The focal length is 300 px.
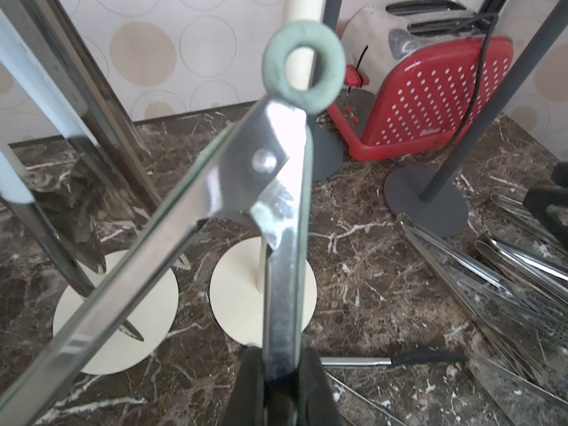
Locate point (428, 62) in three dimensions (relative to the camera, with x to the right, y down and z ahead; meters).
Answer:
(0.199, -0.195, 0.406)

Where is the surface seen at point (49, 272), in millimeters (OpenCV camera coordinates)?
(-300, 71, 381)

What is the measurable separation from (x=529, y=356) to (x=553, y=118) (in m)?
0.521

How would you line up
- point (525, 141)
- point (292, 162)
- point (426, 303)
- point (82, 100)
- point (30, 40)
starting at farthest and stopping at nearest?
point (525, 141) > point (426, 303) > point (82, 100) > point (30, 40) > point (292, 162)

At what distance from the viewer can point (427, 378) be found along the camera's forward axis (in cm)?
36.2

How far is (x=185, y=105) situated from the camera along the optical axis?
592mm

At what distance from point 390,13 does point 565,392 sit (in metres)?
0.521

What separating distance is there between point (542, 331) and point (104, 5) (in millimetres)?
741

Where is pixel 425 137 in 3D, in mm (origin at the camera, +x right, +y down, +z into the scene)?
(253, -128, 535)

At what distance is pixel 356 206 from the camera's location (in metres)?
0.487

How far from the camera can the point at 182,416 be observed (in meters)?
0.319

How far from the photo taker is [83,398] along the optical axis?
318 mm

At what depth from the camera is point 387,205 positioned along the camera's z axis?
1.609 ft

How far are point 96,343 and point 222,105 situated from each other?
60.7 cm

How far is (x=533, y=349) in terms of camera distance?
393 mm

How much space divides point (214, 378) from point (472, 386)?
29.8 cm

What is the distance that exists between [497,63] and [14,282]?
0.736 meters

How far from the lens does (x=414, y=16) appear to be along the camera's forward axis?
44.4cm

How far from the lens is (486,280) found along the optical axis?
0.434 m

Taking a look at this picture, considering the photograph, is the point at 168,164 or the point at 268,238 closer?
the point at 268,238

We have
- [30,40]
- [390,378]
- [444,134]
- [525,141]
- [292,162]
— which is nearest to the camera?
[292,162]

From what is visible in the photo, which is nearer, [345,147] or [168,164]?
[168,164]

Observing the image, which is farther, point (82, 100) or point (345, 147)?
point (345, 147)
